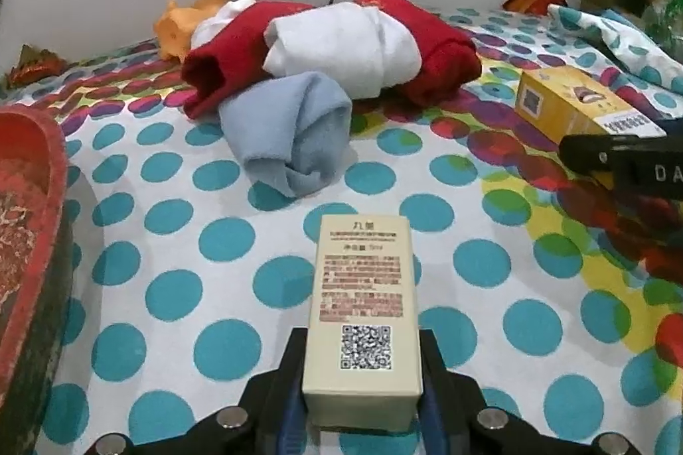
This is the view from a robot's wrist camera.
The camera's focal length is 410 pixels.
breadth of the QR code at [366, 343] (millimeters): 12
camera depth of the QR code at [366, 343] (millimeters): 99
depth at the orange toy at [174, 28] (millimeters): 265
